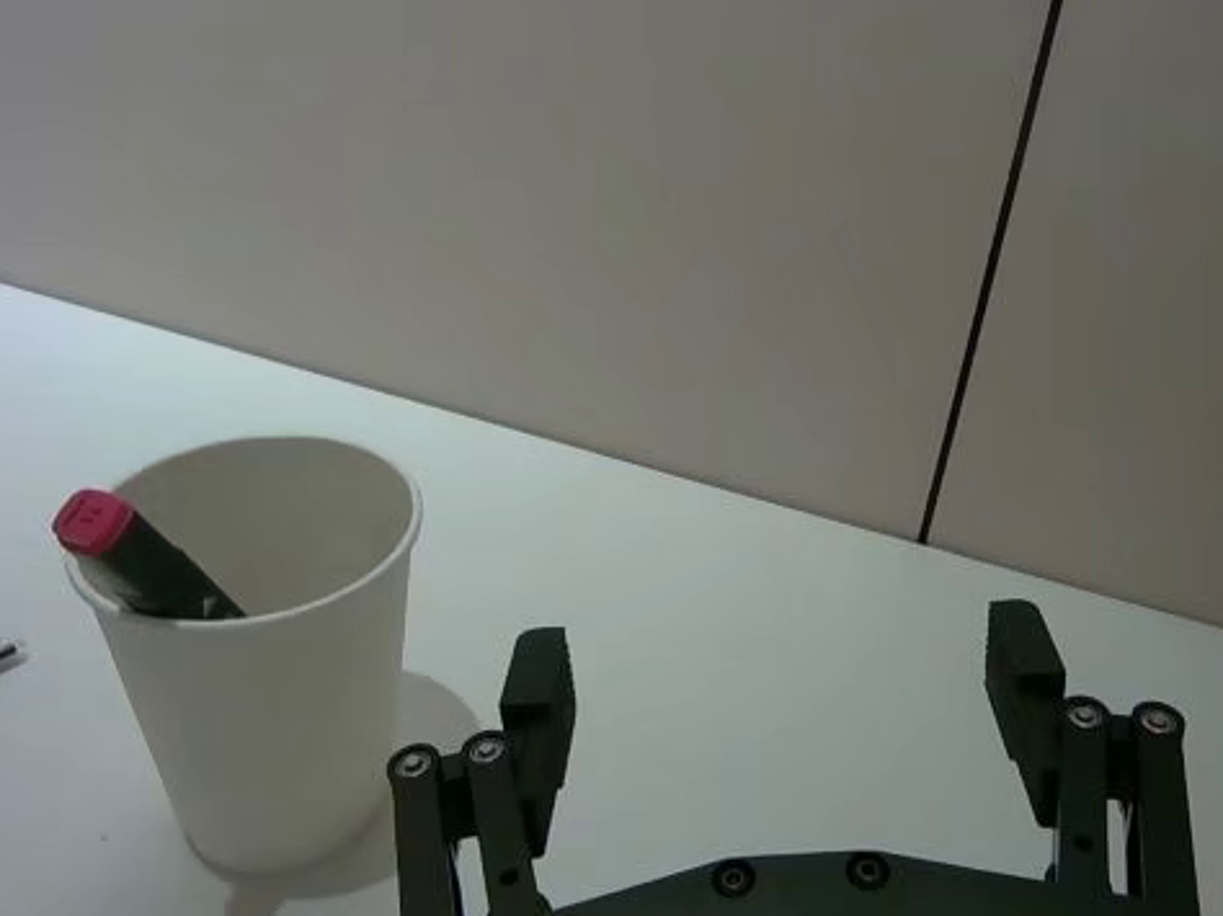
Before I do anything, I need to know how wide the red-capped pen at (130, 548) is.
Somewhere near 0.9 in.
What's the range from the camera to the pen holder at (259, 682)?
12.4 in, roughly.
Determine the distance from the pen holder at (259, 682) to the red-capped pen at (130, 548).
Around 2.5 in.
